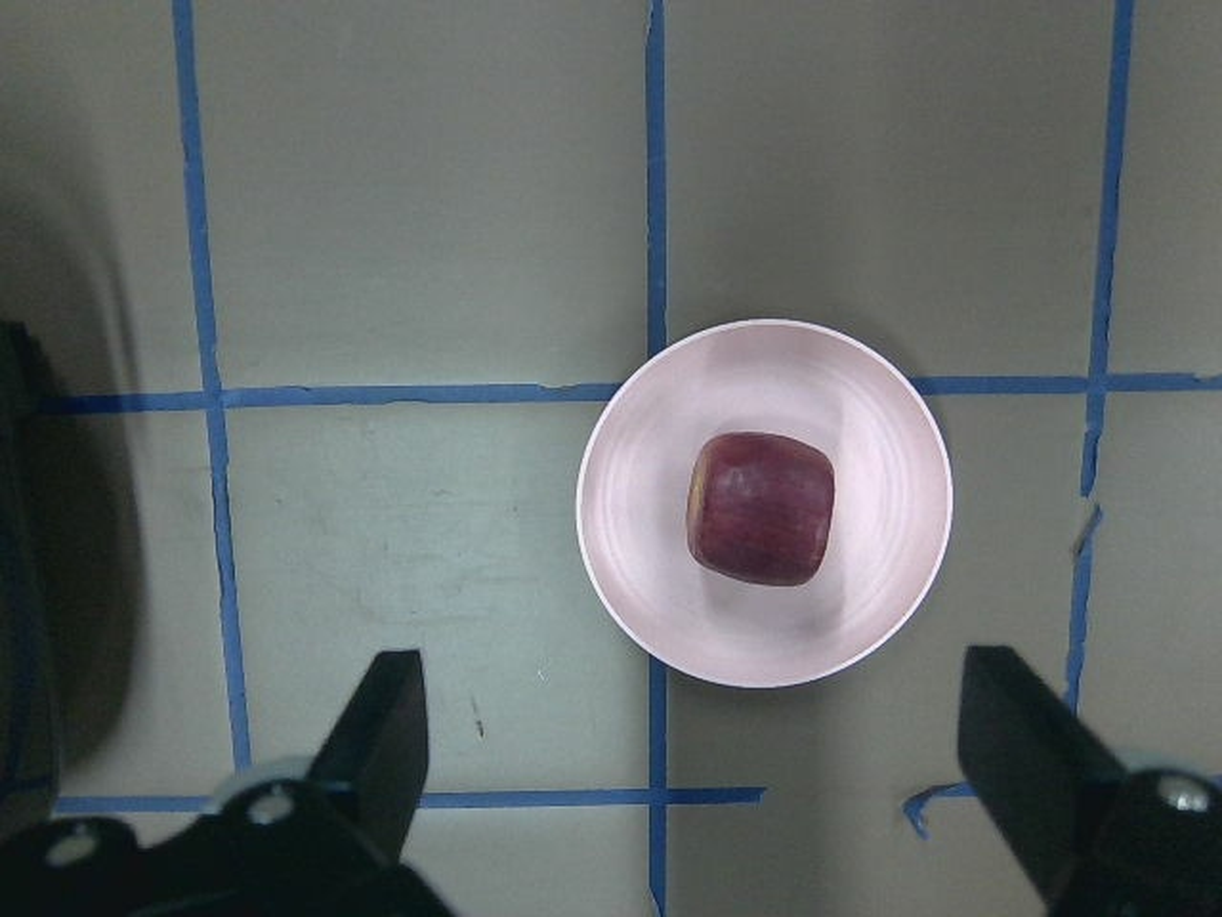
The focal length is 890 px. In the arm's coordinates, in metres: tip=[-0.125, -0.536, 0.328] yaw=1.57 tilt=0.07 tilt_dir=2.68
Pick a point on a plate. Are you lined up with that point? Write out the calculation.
Plate: pixel (631, 518)
Where the gripper would land: (642, 443)
Gap right in the picture ≈ -0.007 m
Gap up in the picture ≈ -0.041 m
Picture right, in the arm's axes = (cos(yaw), sin(yaw)) = (cos(1.57), sin(1.57)) = (0.001, 1.000)
Picture up, in the arm's axes = (-sin(yaw), cos(yaw)) = (-1.000, 0.001)
Move = gap right * picture right + gap up * picture up = -0.007 * (0.001, 1.000) + (-0.041) * (-1.000, 0.001) = (0.041, -0.007) m
New position = tip + move = (-0.125, -0.536) + (0.041, -0.007) = (-0.084, -0.543) m
Distance to move = sqrt(0.041^2 + (-0.007)^2) = 0.042 m
Lined up (within 0.02 m)? 0.042 >= 0.02, so no
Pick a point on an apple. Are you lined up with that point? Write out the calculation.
Apple: pixel (762, 505)
Where the gripper would land: (642, 443)
Gap right in the picture ≈ 0.053 m
Gap up in the picture ≈ -0.020 m
Picture right, in the arm's axes = (cos(yaw), sin(yaw)) = (cos(1.57), sin(1.57)) = (0.001, 1.000)
Picture up, in the arm's axes = (-sin(yaw), cos(yaw)) = (-1.000, 0.001)
Move = gap right * picture right + gap up * picture up = 0.053 * (0.001, 1.000) + (-0.020) * (-1.000, 0.001) = (0.020, 0.053) m
New position = tip + move = (-0.125, -0.536) + (0.020, 0.053) = (-0.105, -0.483) m
Distance to move = sqrt(0.020^2 + 0.053^2) = 0.057 m
Lined up (within 0.02 m)? 0.057 >= 0.02, so no
